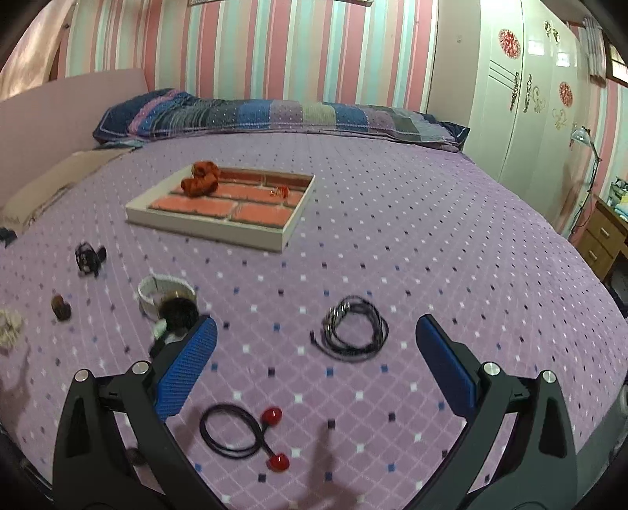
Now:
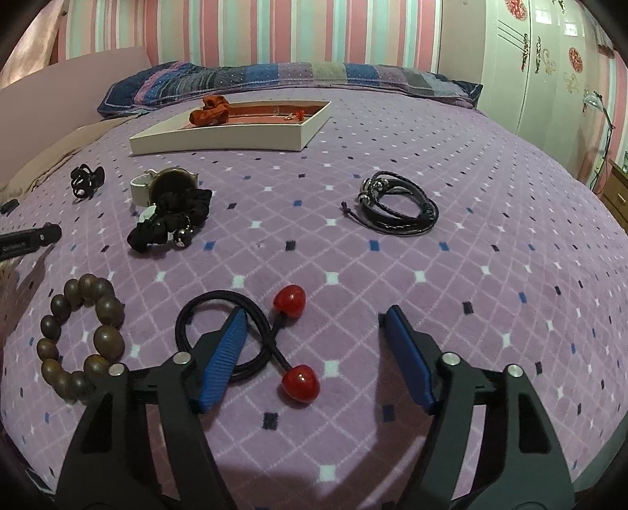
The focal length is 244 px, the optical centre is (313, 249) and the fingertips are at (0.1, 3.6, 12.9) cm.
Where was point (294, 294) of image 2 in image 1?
[275, 413]
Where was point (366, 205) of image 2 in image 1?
[327, 336]
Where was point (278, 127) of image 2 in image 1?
[263, 231]
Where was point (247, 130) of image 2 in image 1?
[234, 229]
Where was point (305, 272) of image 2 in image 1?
[281, 394]
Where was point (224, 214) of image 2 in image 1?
[222, 333]
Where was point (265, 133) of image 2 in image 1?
[251, 233]
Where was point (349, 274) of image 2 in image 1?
[310, 395]
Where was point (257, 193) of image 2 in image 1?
[245, 313]
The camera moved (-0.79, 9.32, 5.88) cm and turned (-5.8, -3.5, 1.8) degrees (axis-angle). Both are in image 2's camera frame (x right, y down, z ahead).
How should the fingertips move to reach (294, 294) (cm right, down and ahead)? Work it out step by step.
In image 1: (275, 413)
Lens distortion: too large to triangulate
Depth by eye ≈ 11.2 cm
Right of the camera = (x - centre x) * depth / focal length = (294 - 313) * 11.2 / 244 = -0.9 cm
Down from the camera = (y - centre y) * depth / focal length = (294 - 249) * 11.2 / 244 = 2.1 cm
From the fingertips = (right, down, depth) - fingertips = (-0.9, 2.1, 11.2) - (0.1, 3.6, 12.9) = (-1.0, -1.5, -1.7) cm
Between the fingers? no
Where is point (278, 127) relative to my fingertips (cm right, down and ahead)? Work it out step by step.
In image 1: (263, 231)
Lens distortion: too large to triangulate
Depth by eye ≈ 26.8 cm
Right of the camera ≈ -4.2 cm
Down from the camera ≈ -14.9 cm
From the fingertips = (right, down, depth) - fingertips = (-4.2, -14.9, 26.8) - (0.1, 3.6, 12.9) = (-4.3, -18.5, 13.9) cm
Between the fingers? no
